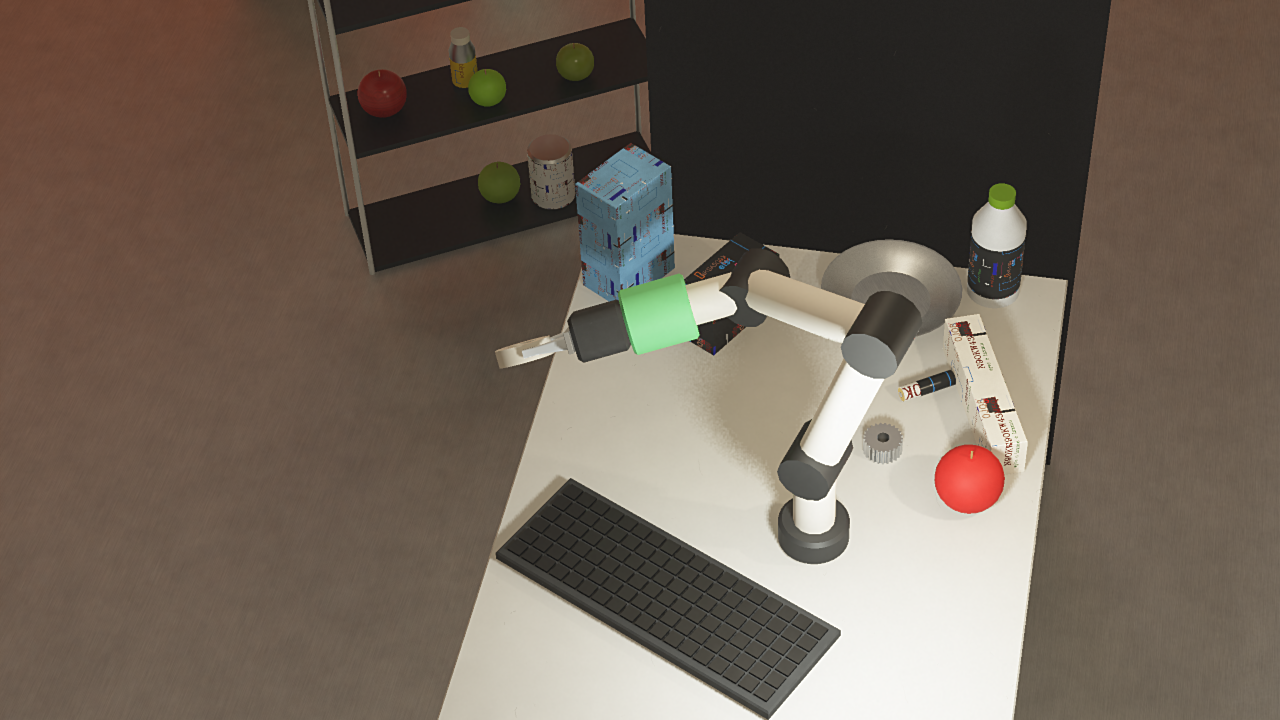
The battery seen at x=927, y=385 is how far from the camera? Answer in feet. Use a full sentence.
=> The battery seen at x=927, y=385 appears at a camera distance of 8.9ft.
Say which is nearer to the lens: the surface at x=397, y=593 or the plate seen at x=898, y=275. Use a full sentence.
=> Looking at the surface at x=397, y=593 and the plate seen at x=898, y=275, what sits nearer the lens is the plate seen at x=898, y=275.
From the keyboard seen at x=670, y=597, how far is the box seen at x=625, y=222? Answer in feet. Use a full sentence.
=> The Euclidean distance from the keyboard seen at x=670, y=597 to the box seen at x=625, y=222 measures 1.5ft.
